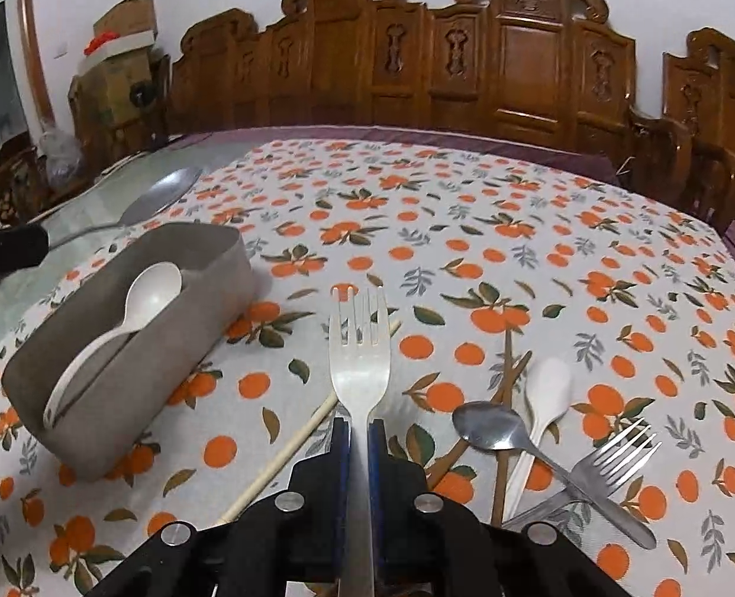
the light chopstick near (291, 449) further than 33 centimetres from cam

no

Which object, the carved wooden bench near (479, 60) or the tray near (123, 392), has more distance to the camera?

Probably the carved wooden bench.

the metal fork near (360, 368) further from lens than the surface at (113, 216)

no

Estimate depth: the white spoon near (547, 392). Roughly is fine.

About 18 centimetres.

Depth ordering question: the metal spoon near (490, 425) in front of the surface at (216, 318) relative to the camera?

yes

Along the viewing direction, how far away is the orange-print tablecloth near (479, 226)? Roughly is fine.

Approximately 35 centimetres.

